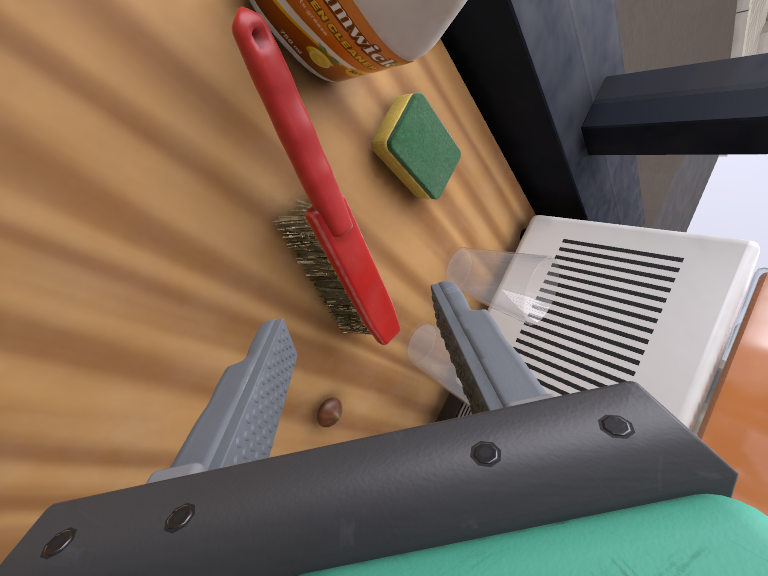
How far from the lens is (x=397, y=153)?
1.103 ft

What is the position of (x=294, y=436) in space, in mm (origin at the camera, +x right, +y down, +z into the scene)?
(-99, 164, 386)

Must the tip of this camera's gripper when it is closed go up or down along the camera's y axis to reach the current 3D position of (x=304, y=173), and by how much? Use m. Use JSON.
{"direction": "up", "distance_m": 0.093}

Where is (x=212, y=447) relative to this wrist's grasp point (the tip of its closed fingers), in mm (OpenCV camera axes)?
(-33, 25, -65)

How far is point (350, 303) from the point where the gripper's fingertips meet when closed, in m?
0.219

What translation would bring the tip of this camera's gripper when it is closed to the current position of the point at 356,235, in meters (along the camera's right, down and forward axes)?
(-0.013, -0.058, 0.140)

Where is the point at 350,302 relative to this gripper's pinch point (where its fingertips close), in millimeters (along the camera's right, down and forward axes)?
(-23, 0, 192)

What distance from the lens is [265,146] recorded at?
0.284m

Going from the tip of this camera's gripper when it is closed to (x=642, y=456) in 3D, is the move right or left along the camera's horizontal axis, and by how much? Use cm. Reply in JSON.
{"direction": "right", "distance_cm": 4.6}

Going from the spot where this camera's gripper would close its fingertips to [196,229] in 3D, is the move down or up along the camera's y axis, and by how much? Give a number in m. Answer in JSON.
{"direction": "up", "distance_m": 0.059}

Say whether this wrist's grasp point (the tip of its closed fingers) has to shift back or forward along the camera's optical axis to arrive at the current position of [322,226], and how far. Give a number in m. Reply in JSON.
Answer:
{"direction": "forward", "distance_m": 0.118}

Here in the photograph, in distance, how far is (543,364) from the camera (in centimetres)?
48.0

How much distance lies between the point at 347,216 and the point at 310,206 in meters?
0.043

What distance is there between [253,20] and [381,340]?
0.265 meters

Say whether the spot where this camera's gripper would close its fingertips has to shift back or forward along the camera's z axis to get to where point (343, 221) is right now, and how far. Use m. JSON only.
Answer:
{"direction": "forward", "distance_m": 0.120}

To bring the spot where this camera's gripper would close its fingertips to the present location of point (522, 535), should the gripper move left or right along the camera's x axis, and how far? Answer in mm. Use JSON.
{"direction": "right", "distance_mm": 27}

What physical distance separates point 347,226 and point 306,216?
0.032m

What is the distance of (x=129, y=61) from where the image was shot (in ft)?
0.712

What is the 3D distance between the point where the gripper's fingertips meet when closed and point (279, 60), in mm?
164

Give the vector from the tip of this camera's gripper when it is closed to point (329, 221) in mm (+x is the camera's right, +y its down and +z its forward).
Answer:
(-32, -65, 115)
